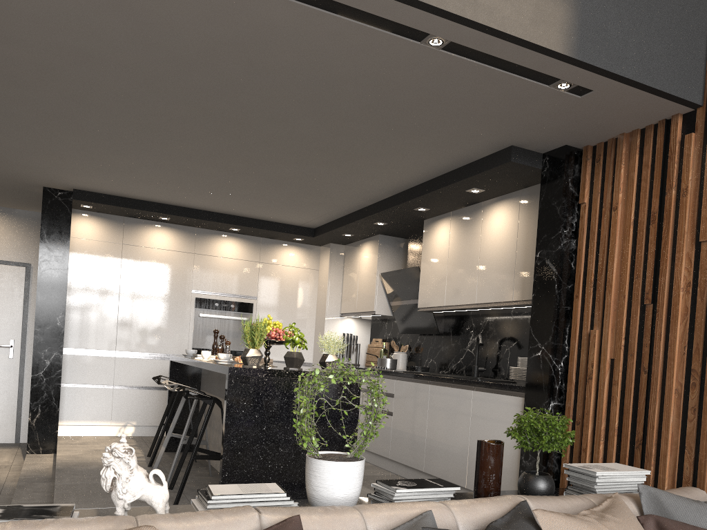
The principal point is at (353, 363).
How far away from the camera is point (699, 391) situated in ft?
9.76

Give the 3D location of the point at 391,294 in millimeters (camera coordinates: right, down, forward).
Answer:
(393, -709, 6205)

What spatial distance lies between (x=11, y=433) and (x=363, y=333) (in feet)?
13.7

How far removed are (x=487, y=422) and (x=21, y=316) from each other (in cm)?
545

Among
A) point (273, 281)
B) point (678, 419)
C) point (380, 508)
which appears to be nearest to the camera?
point (380, 508)

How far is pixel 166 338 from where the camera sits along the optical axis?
653 centimetres

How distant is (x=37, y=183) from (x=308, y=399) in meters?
4.78

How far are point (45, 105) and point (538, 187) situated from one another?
320cm

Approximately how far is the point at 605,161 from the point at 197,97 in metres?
2.39

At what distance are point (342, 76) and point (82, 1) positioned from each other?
3.85 ft

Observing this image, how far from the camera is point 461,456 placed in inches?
177

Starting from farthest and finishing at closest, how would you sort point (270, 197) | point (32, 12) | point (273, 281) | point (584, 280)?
point (273, 281) → point (270, 197) → point (584, 280) → point (32, 12)

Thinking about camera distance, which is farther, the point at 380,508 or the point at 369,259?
the point at 369,259

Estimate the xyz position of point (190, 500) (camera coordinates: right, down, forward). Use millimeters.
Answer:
(-1077, 906, 3986)

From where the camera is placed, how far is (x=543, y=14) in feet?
8.43

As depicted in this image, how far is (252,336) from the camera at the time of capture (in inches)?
153

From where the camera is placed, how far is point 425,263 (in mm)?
5440

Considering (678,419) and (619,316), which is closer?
(678,419)

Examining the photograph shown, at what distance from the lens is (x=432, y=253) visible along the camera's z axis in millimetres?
5348

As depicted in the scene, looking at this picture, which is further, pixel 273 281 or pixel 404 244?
pixel 273 281

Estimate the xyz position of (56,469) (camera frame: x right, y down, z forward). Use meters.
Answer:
(-2.27, 0.81, 4.62)

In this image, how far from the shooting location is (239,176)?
16.0 feet

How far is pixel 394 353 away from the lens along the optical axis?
6.36 meters
